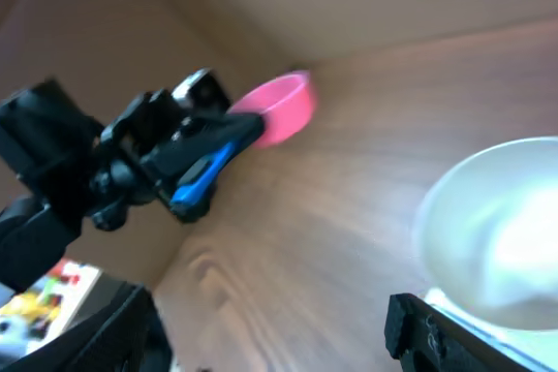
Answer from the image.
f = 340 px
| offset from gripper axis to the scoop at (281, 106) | right: 5 mm and up: 25 mm |
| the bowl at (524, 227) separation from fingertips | 332 mm |
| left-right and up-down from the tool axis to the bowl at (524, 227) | right: 242 mm and down: 99 mm |
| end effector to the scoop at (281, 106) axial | 156 mm |
